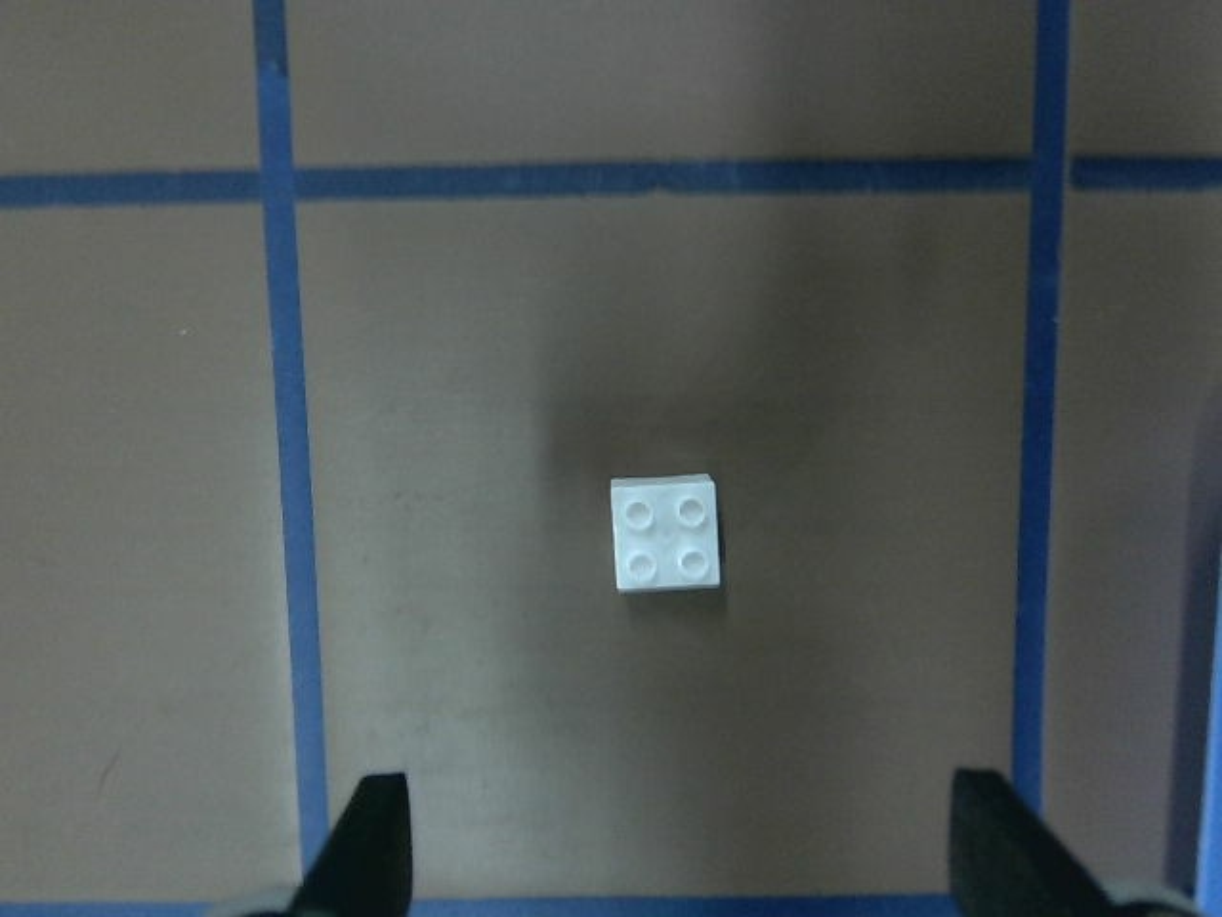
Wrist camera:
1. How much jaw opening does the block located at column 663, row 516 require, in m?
0.030 meters
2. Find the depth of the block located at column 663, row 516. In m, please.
0.261 meters
